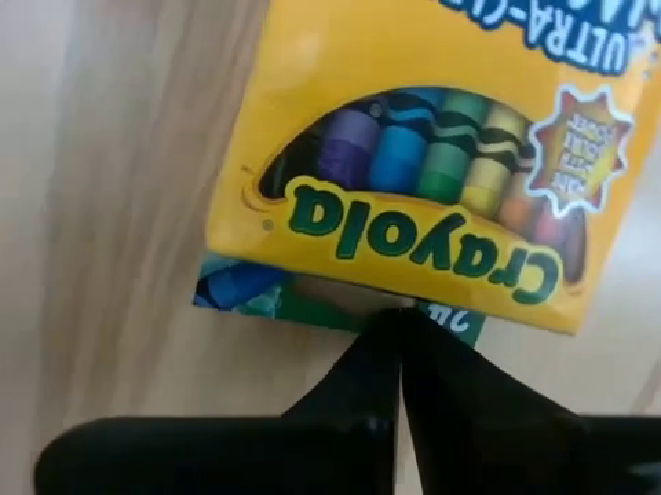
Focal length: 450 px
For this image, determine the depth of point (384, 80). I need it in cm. It's 6.5 cm away.
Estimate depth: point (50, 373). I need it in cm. Close to 9.2 cm.
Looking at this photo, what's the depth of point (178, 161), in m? It's about 0.087 m away.
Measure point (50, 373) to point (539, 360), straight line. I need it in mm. Straight line: 116 mm.
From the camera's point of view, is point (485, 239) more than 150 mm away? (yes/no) No
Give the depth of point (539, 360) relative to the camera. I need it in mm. 118 mm from the camera.
